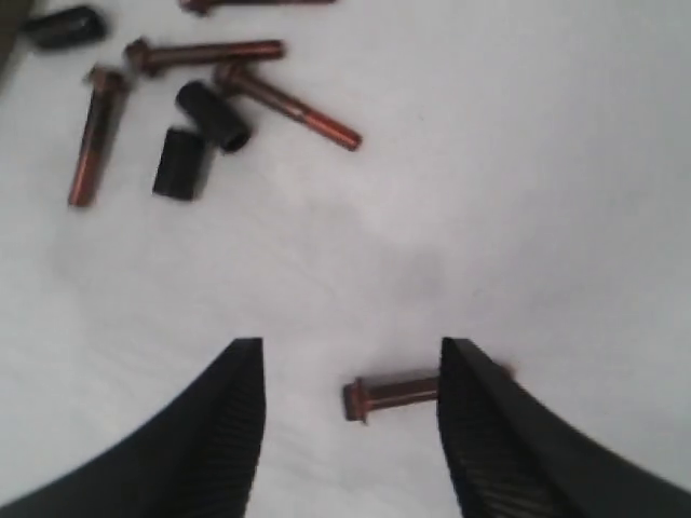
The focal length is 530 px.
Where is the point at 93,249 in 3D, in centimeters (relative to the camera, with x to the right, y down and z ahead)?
(-12.9, 0.7, 27.4)

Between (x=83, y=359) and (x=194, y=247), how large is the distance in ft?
0.27

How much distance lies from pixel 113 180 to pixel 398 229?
14.8cm

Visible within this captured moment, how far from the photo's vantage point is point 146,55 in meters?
0.27

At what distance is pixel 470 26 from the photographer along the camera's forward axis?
23.6 centimetres

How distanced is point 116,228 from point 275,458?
0.14 m

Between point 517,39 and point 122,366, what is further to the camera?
point 122,366

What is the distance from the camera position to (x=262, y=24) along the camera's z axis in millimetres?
258

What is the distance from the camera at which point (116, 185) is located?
273 mm

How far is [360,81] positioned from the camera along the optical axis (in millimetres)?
247

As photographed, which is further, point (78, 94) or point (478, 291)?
point (78, 94)

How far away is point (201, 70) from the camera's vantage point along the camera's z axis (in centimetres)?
26.5

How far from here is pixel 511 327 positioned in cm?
23.3

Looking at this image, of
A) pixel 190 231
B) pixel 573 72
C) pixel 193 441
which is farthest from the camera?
pixel 190 231

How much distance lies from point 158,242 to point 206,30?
0.353ft

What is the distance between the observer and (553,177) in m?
0.23

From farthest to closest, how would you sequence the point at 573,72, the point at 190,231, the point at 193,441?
1. the point at 190,231
2. the point at 573,72
3. the point at 193,441

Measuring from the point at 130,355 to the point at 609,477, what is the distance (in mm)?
244

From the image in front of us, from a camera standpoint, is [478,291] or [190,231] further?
[190,231]

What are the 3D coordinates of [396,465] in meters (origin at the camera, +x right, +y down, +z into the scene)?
(0.022, 0.102, 0.239)

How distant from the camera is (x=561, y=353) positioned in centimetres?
22.9

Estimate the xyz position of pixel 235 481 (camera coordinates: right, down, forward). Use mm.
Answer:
(-19, 43, 94)

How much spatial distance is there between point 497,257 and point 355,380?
0.08 metres
